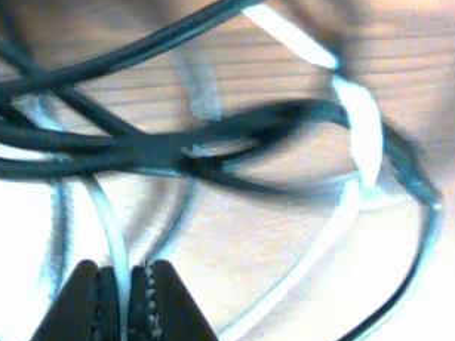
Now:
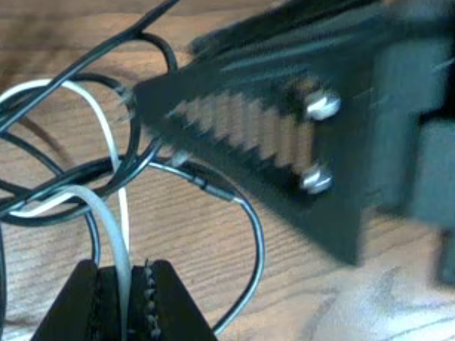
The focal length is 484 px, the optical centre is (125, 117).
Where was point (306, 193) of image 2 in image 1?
moved
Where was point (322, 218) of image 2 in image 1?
moved
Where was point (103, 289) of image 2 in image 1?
on the gripper
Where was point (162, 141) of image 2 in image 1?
moved
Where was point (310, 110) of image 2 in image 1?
out of view
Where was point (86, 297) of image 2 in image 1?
on the gripper
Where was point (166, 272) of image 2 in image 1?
on the gripper
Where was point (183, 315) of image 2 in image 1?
on the gripper
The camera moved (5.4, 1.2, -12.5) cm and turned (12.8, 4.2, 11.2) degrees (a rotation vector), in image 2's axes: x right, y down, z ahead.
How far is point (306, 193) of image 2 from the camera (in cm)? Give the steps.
In image 1: it moved, so can't triangulate
Depth ≈ 13.2 cm
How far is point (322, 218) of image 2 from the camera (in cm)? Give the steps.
In image 1: it moved, so can't triangulate
Depth ≈ 13.2 cm
